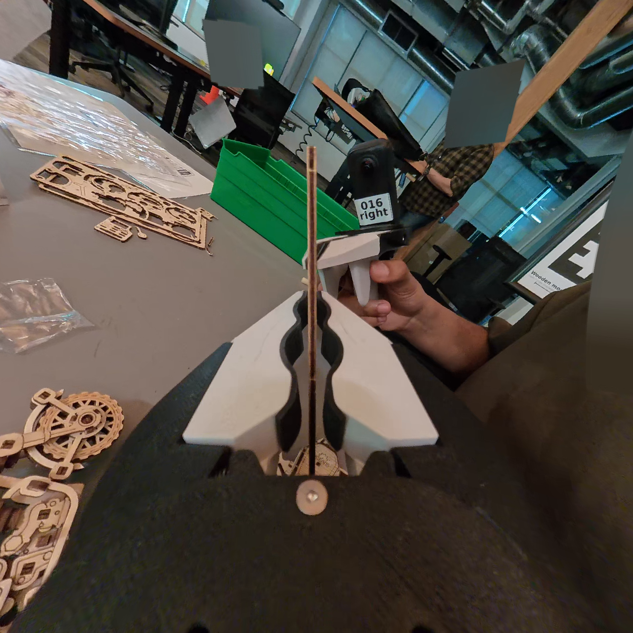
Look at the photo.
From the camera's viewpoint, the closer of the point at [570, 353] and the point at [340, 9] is the point at [570, 353].
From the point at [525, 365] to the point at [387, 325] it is 5 inches.
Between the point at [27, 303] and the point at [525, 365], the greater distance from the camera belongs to the point at [525, 365].
